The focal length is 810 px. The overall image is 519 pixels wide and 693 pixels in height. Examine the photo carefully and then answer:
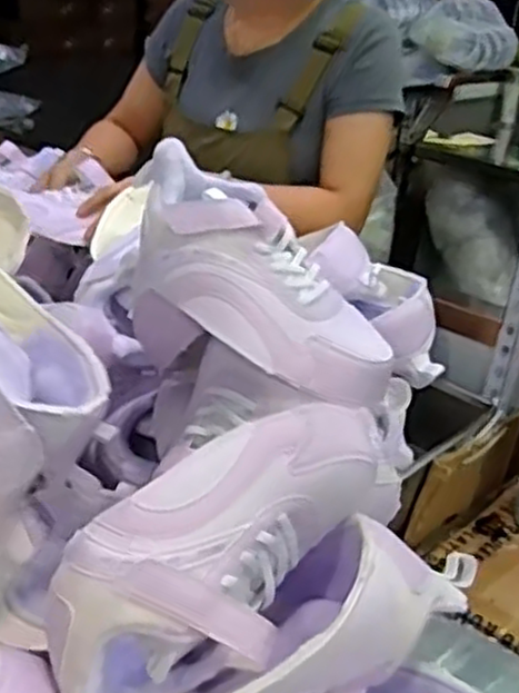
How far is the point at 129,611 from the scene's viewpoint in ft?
1.376

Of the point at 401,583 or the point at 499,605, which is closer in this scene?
the point at 401,583

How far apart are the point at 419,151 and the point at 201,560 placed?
2531 mm

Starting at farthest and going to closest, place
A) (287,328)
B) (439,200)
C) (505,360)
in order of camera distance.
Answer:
(439,200) → (505,360) → (287,328)

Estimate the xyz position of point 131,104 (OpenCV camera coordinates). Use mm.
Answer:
(-203, -383, 1311)

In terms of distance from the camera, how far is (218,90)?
1.175 metres

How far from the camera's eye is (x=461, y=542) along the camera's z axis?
0.813m

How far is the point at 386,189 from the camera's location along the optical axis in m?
2.762

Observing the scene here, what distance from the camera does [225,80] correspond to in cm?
117.0

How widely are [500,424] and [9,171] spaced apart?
0.867m

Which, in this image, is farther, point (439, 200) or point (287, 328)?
point (439, 200)

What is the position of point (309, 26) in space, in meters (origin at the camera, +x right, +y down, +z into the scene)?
(0.068, -0.429, 1.116)

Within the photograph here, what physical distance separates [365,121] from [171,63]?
34.2 centimetres

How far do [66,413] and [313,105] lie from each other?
73.0 centimetres

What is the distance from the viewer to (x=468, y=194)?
2716mm

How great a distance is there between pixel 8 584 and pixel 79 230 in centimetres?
55.8

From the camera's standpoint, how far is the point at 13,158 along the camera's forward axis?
1.298 m

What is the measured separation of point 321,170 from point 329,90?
10.4 centimetres

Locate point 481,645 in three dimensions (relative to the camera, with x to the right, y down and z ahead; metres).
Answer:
(0.197, 0.265, 0.699)

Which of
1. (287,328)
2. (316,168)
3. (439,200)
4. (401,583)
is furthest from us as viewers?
(439,200)

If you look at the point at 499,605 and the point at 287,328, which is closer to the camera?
the point at 287,328

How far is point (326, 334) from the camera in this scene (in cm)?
57.8

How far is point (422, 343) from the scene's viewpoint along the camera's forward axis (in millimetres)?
877
